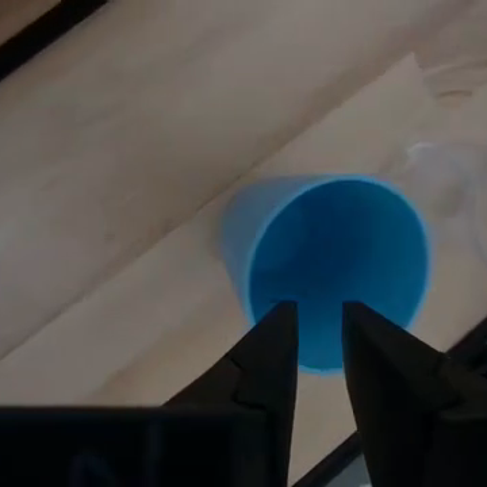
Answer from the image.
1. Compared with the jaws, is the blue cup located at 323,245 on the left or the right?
right
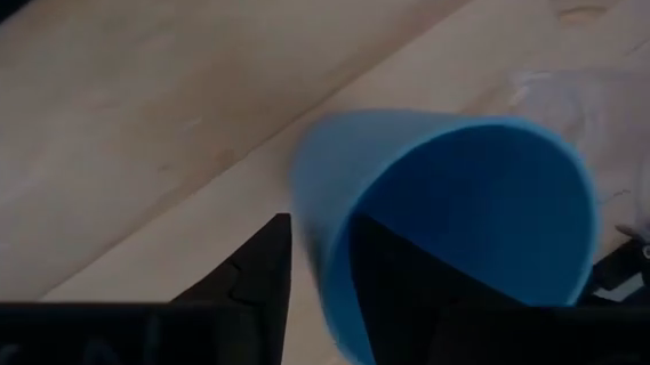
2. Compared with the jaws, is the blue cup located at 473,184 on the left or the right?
right
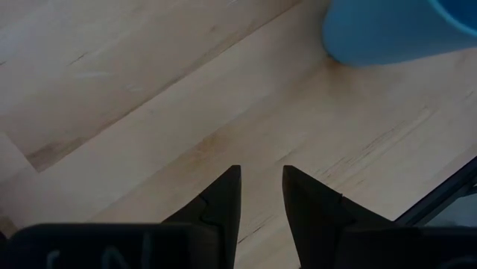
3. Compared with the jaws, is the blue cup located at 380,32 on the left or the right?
right
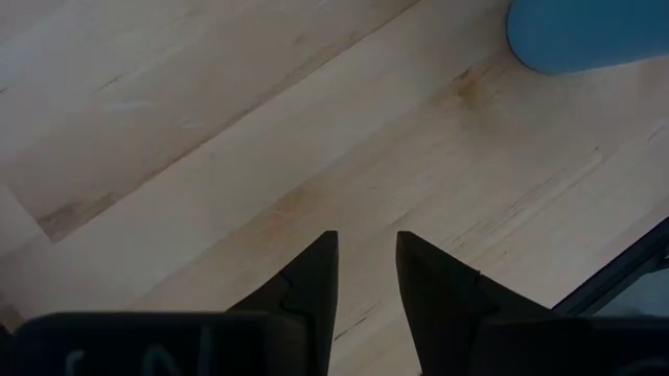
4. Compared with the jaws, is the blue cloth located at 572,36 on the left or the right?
right
